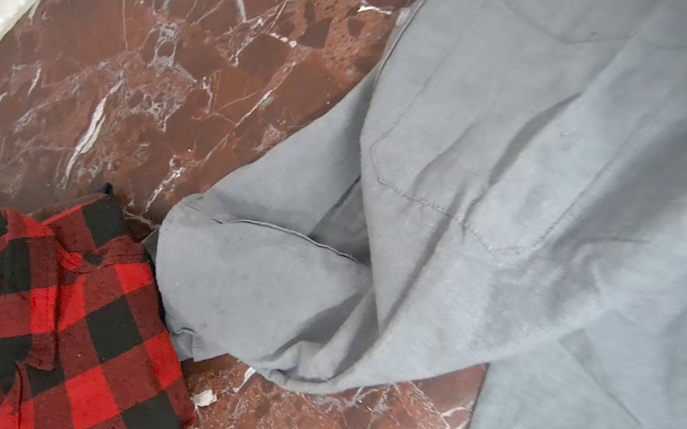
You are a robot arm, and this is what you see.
what is distance of point x=110, y=408 to the camera
Measure in m. A rough figure will do. Number only.

0.27

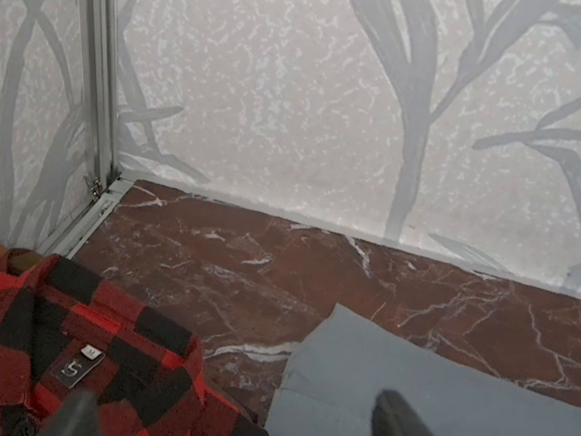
what is distance of point x=350, y=268 to the camera
Measure in m. A rough figure will do. Number only.

0.59

